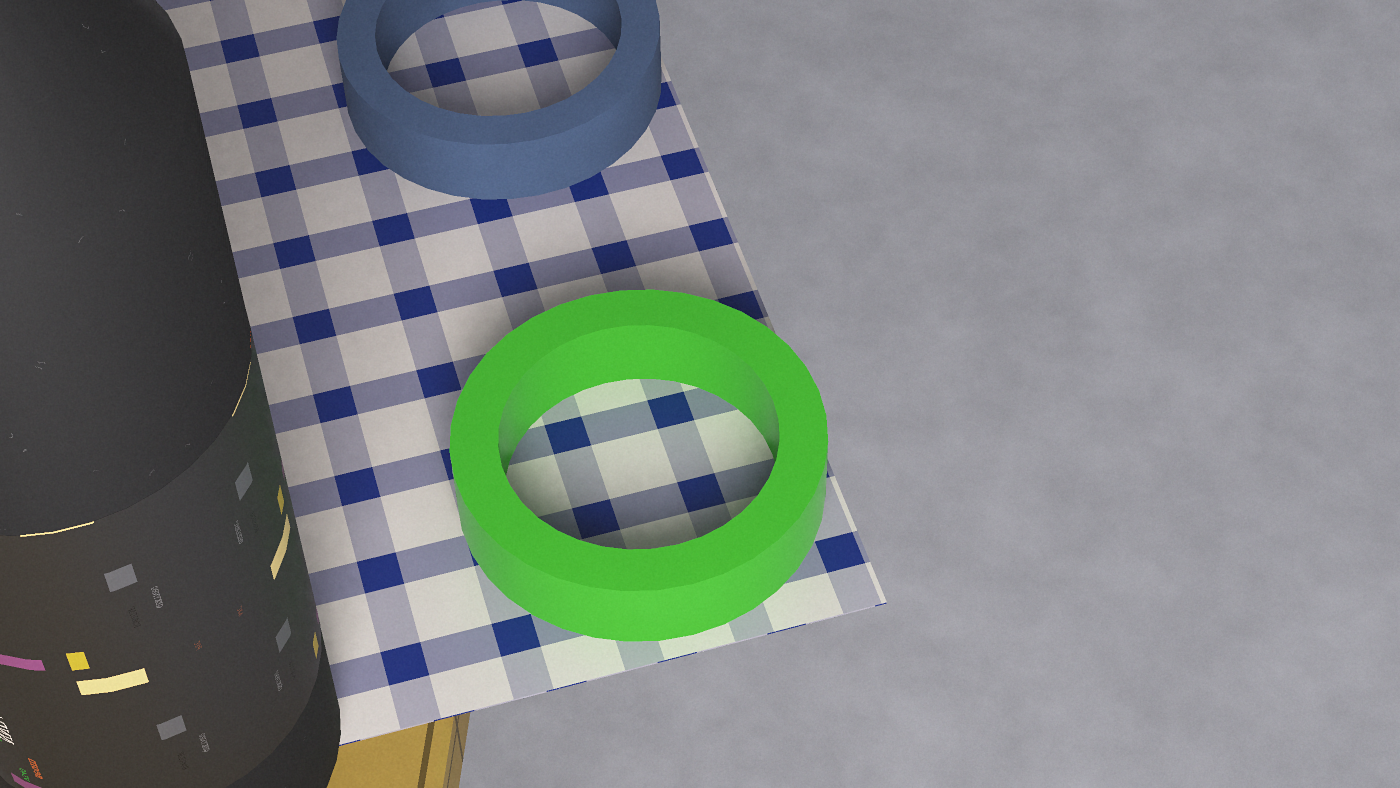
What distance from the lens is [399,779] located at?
649 millimetres

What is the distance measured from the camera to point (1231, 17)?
2131 mm

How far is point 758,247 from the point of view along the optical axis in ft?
6.491

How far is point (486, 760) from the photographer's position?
66.89 inches

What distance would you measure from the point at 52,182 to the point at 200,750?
18.2 cm

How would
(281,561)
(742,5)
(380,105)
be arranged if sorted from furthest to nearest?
1. (742,5)
2. (380,105)
3. (281,561)

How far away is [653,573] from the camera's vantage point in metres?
0.657

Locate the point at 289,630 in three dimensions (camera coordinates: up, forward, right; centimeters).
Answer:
(-5.5, 59.1, -9.5)

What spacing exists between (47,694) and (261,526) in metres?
0.059

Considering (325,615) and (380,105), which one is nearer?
(325,615)

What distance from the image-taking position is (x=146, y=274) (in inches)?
18.63

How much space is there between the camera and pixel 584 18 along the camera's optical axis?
0.820m

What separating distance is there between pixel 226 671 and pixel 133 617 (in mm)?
39

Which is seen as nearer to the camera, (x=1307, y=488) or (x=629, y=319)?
(x=629, y=319)

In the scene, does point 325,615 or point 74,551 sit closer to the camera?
point 74,551

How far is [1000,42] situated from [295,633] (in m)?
1.597

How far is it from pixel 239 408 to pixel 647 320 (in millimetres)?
200

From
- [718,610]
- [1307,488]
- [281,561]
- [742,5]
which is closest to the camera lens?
[281,561]

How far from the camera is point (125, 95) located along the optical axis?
0.457 metres

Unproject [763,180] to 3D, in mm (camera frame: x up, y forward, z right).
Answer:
(170, 2022, 51)

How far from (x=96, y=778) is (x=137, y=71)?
19.4 centimetres

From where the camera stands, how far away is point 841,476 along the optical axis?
1.841m

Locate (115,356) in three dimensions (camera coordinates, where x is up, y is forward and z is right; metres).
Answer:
(0.007, 0.479, -0.110)
